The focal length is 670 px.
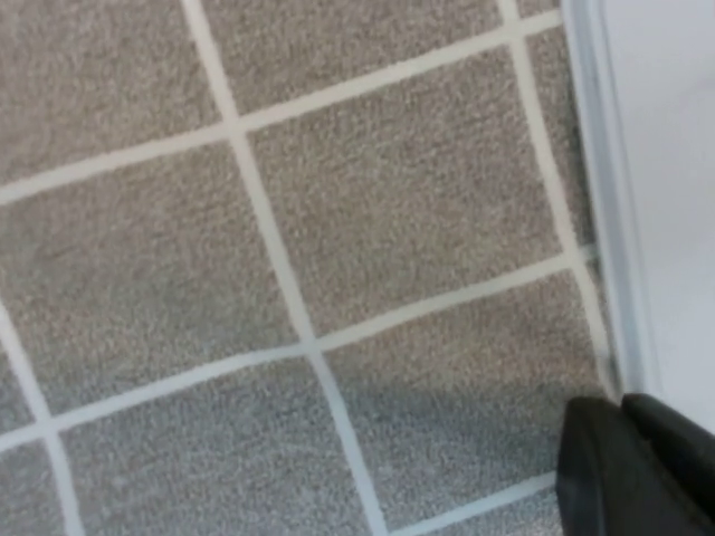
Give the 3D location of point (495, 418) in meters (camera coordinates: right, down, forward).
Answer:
(0.028, 0.028, 0.133)

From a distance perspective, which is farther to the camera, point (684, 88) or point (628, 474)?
point (684, 88)

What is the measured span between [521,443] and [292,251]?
2.32 inches

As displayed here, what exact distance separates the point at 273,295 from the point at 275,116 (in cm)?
3.3

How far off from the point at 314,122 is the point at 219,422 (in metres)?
0.06

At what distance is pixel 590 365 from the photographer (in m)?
0.13

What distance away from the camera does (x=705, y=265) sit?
0.426 ft

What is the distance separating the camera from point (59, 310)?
12.7 centimetres

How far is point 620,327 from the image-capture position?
0.13 metres

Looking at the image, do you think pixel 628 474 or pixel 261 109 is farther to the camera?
pixel 261 109

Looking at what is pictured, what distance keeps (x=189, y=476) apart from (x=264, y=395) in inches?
0.86

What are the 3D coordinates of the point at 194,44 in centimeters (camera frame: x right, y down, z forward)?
(-2.9, -4.2, 12.2)

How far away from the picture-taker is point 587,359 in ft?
0.43

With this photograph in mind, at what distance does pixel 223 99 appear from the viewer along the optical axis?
0.12 m

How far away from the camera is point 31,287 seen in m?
0.13

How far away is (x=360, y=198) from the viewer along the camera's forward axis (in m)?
0.13

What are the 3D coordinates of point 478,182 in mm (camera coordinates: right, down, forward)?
(24, -18, 128)

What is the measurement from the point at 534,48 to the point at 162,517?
0.375 ft

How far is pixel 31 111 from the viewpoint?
12.4 cm

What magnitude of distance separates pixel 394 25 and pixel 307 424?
0.254 feet
